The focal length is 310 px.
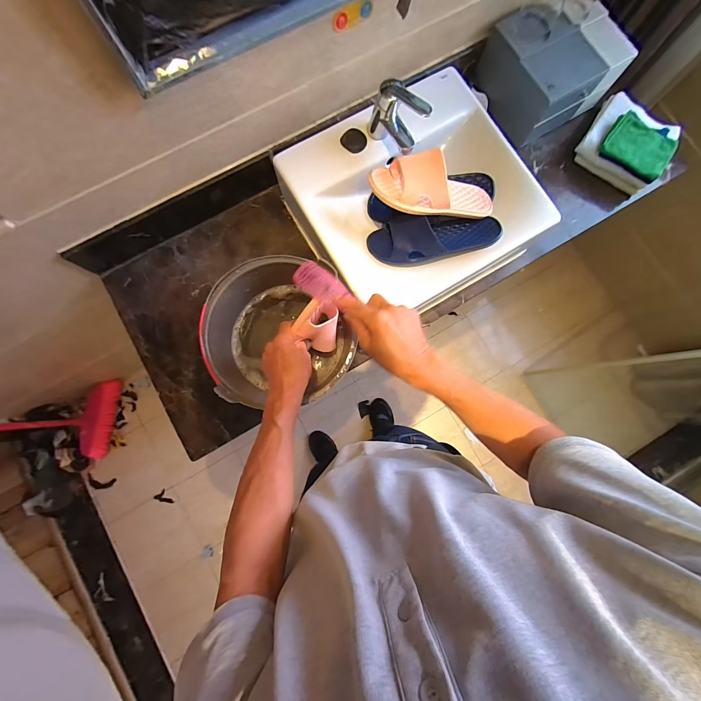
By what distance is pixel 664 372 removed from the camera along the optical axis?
1.27 m

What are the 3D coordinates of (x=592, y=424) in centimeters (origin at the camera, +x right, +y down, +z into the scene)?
(111.1, 33.8, 142.1)

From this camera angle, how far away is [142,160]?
22.32 inches

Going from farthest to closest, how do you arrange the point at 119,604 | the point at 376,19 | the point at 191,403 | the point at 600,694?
the point at 119,604, the point at 191,403, the point at 376,19, the point at 600,694

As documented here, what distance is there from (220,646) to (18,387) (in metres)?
1.51

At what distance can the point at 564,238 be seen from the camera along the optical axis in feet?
2.48

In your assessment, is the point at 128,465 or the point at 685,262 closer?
the point at 685,262

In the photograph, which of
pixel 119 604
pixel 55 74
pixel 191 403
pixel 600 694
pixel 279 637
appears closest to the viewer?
pixel 600 694

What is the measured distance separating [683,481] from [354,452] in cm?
144.0

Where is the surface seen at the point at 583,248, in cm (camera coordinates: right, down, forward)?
(97.3, -42.4, 129.2)

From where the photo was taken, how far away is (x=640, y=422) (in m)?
1.29

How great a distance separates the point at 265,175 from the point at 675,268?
4.326 ft

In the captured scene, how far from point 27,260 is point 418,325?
1261 millimetres

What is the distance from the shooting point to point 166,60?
424 mm

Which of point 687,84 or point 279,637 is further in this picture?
point 687,84

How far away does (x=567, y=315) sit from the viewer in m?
1.39

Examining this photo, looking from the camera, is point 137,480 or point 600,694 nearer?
point 600,694

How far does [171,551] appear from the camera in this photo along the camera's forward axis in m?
1.30

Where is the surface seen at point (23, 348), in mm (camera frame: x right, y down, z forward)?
(-1199, -7, 1136)

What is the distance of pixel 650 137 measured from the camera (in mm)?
670

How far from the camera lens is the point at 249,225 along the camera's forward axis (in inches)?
29.92

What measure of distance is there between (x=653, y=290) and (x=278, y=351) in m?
1.37

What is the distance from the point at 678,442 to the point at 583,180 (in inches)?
42.15
